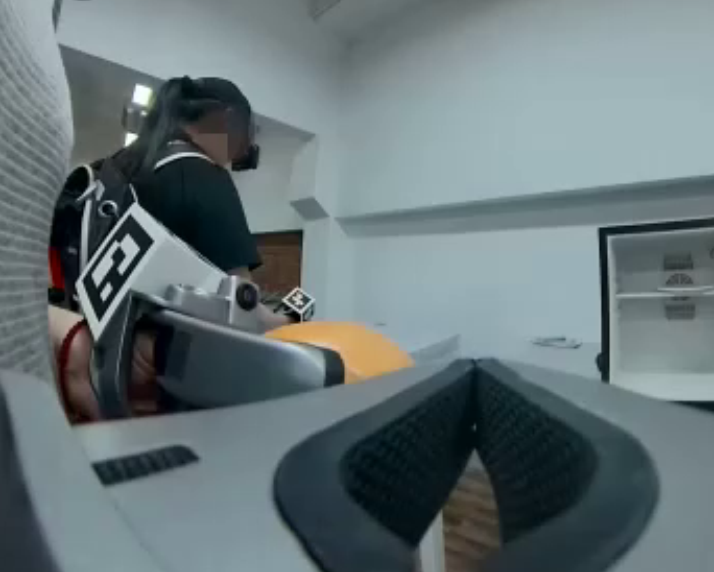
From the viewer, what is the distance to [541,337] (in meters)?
1.419

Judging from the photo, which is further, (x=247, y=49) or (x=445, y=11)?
(x=247, y=49)

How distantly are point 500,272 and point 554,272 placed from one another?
306mm

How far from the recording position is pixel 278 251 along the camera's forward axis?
3345 mm

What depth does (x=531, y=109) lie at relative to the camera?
1.277 metres

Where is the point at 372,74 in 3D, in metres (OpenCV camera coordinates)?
(0.027, -1.701, 2.262)

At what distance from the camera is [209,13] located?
1854 millimetres

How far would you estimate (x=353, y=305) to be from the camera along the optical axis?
8.401 ft

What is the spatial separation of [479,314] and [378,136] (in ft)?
4.765

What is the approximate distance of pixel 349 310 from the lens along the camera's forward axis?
2616mm

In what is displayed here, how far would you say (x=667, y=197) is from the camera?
89.0 cm

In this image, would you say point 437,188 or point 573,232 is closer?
point 573,232

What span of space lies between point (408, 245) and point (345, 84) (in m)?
1.646

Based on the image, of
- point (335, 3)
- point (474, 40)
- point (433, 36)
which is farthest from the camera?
point (335, 3)

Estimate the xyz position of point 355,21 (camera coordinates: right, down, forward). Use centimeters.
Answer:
(-18.1, -227.7, 226.8)

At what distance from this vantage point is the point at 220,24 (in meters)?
1.917

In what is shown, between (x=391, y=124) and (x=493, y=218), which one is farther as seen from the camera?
(x=391, y=124)

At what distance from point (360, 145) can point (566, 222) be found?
167.8 centimetres

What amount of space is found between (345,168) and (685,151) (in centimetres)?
230.3

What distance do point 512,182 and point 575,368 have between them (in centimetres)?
99.4

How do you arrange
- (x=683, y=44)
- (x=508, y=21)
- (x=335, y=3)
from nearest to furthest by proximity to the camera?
(x=683, y=44)
(x=508, y=21)
(x=335, y=3)

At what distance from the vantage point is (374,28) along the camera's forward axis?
7.471ft

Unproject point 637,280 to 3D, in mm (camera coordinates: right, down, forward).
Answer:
(804, 29, 697)
